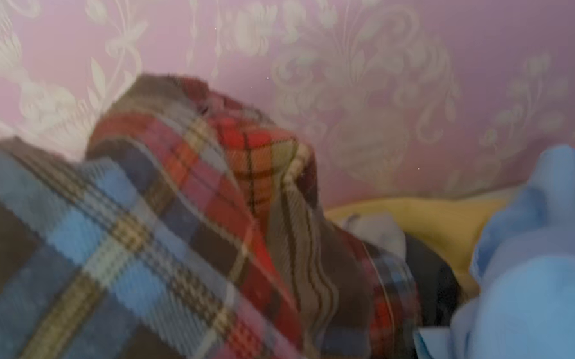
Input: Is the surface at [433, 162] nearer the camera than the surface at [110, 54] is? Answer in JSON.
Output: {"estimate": false}
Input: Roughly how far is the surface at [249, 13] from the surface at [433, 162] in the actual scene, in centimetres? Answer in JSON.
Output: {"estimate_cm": 25.7}
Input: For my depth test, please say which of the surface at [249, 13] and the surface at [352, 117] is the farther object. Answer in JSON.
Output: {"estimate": "surface at [352, 117]"}
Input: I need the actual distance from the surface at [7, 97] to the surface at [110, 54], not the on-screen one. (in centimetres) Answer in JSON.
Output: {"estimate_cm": 12.5}
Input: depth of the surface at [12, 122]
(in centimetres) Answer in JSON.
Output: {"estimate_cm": 41.5}
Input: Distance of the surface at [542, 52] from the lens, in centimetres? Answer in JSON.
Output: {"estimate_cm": 40.4}
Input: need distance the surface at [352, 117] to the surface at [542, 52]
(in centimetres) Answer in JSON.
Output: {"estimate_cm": 16.1}
